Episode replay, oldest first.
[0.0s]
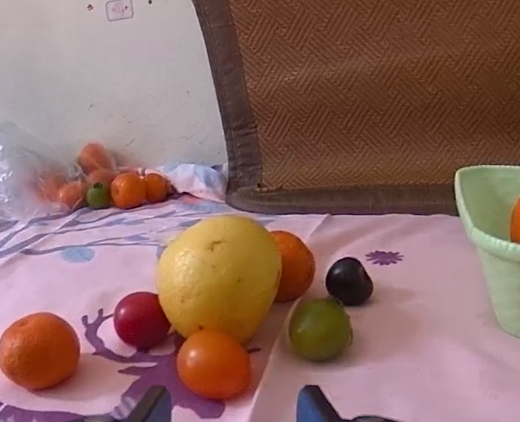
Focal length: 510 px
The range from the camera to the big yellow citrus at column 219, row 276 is 22.1 cm.
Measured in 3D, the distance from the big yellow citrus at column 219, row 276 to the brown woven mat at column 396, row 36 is 35.8 cm.
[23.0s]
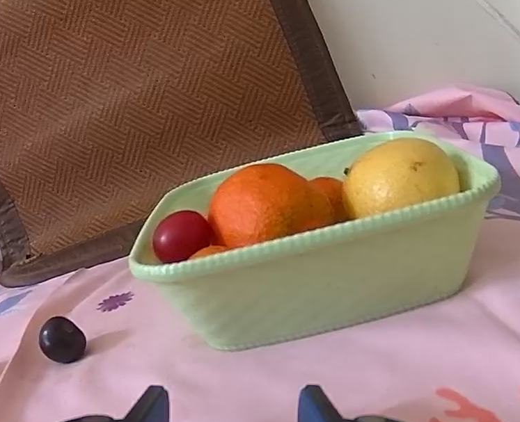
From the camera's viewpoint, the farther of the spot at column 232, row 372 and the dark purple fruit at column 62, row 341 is the dark purple fruit at column 62, row 341.
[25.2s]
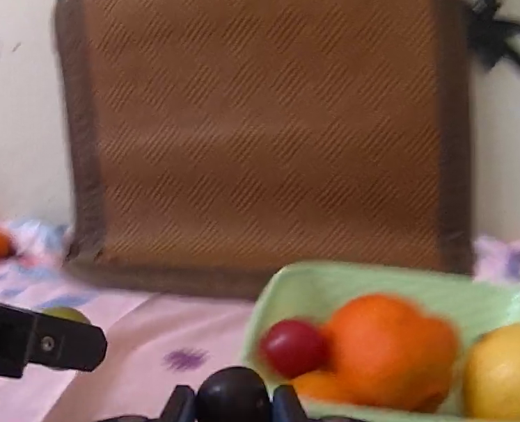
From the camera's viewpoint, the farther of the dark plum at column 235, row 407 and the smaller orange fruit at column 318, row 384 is the smaller orange fruit.
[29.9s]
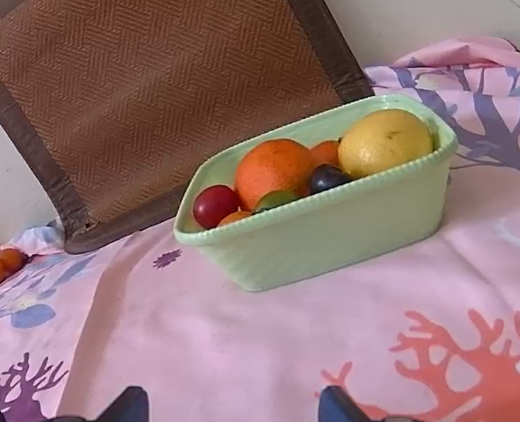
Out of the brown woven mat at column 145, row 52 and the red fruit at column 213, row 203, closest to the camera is the red fruit.
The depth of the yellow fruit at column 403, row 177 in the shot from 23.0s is 23.6 cm.
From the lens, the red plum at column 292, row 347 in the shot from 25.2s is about 22.2 cm away.
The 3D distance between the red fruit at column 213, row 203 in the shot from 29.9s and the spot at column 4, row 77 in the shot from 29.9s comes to 37.7 cm.
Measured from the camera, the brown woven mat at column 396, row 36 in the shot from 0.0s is 47.7 cm away.
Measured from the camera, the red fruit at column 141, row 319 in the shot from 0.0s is 24.9 cm away.
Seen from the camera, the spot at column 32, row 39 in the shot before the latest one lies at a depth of 48.8 cm.
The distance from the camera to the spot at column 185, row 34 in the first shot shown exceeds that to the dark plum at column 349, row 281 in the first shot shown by 26.8 cm.
